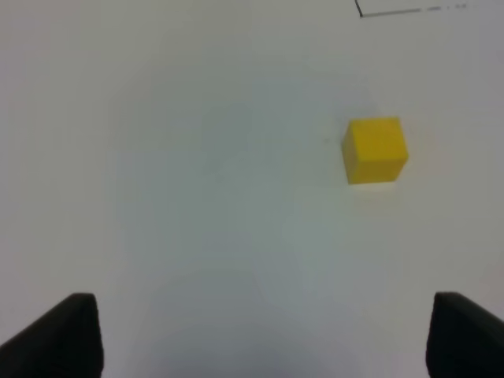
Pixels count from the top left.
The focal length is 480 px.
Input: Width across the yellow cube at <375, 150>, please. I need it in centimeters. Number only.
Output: 5.0
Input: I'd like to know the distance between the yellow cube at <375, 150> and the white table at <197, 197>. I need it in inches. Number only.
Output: 5.5
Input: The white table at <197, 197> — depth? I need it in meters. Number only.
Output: 0.368
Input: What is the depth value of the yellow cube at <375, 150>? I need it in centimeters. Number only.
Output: 35.4
